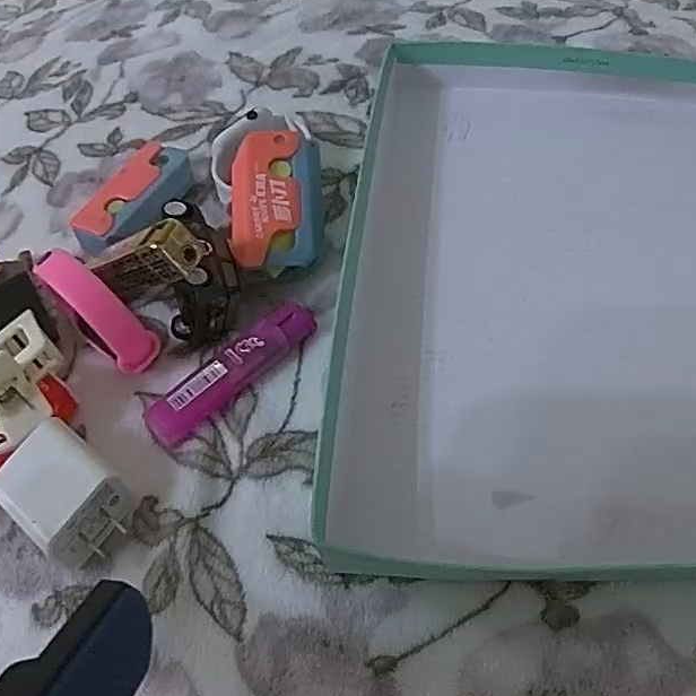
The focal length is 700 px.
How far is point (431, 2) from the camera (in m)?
0.454
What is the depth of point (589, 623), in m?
0.224
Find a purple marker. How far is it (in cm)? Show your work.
Location: (248, 355)
Endpoints: (152, 435), (306, 309)
Size in pixels = sqrt((306 - 152)^2 + (435 - 309)^2) = 199 px
Physical size ≈ 8.2 cm
Depth = focal length * physical size / size in pixels = 700 * 8.2 / 199 = 28.8 cm
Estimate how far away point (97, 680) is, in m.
0.088
